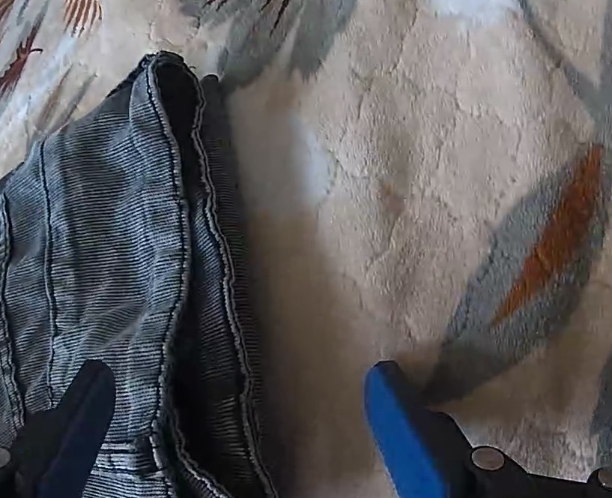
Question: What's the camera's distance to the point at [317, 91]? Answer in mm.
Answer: 155mm

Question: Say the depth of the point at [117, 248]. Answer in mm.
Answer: 154mm

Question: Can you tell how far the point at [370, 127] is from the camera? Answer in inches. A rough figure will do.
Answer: 5in

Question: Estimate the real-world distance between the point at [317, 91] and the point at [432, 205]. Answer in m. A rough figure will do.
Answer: 0.06m

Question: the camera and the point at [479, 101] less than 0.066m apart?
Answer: no

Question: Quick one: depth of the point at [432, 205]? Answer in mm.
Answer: 124mm

